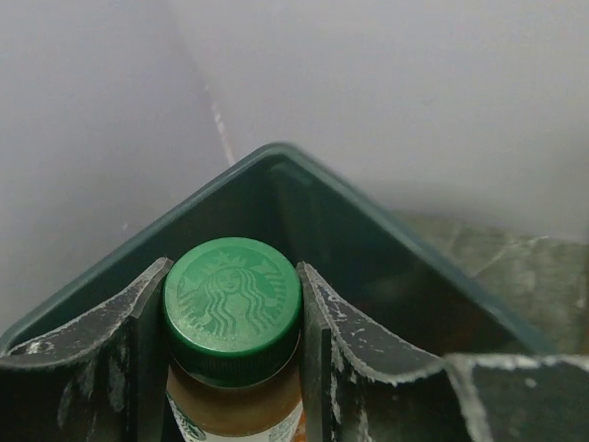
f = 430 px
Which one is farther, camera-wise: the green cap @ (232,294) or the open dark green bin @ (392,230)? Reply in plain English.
The open dark green bin, by depth.
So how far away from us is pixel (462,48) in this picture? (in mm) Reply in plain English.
Roughly 446 millimetres from the viewpoint.
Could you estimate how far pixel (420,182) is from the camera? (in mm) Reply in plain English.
Close to 631 millimetres.
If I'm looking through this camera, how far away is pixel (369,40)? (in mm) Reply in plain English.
Its depth is about 471 millimetres.
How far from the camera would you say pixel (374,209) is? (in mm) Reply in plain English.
It's about 289 millimetres away.
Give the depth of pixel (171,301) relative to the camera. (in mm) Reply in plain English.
109 millimetres.
